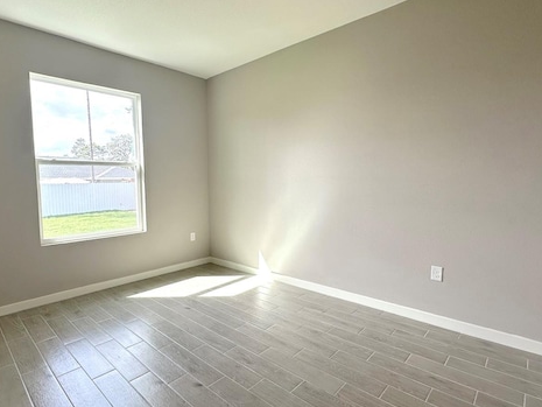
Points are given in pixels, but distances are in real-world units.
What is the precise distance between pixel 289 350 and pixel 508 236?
5.74 ft

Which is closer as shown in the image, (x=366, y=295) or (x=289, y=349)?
(x=289, y=349)

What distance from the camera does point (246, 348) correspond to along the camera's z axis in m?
2.12

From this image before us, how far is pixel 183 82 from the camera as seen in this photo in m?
3.84

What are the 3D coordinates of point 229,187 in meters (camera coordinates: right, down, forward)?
(-0.62, -0.23, 4.02)

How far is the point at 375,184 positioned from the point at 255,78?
1.94 metres

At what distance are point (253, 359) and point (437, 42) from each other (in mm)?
2735

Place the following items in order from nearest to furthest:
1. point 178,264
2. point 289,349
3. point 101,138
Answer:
point 289,349
point 101,138
point 178,264

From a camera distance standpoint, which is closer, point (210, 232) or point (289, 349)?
point (289, 349)

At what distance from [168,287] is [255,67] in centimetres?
283

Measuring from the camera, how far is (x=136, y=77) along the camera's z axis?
11.0 ft

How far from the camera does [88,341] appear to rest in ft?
6.91

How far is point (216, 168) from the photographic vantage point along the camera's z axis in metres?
4.14

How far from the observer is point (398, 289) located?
2.72 meters

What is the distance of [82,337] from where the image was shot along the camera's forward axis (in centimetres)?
215

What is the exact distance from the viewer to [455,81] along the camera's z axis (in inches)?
92.7

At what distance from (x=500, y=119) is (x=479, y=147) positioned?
214 mm

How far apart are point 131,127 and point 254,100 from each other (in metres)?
1.55

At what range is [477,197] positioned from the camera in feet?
7.65

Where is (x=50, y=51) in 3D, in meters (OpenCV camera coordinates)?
(-2.15, -1.47, 2.64)

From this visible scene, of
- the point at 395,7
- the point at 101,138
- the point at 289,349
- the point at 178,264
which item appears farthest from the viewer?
the point at 178,264

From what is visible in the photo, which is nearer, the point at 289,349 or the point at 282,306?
the point at 289,349

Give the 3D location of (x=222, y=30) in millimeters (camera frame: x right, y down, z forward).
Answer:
(-495, -1665, 2782)
